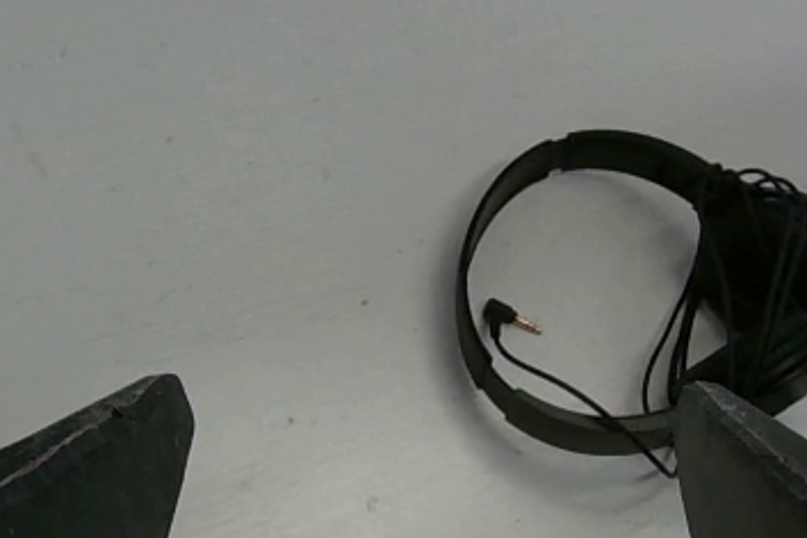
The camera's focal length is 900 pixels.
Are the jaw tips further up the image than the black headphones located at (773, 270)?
no
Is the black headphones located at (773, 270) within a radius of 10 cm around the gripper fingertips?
no
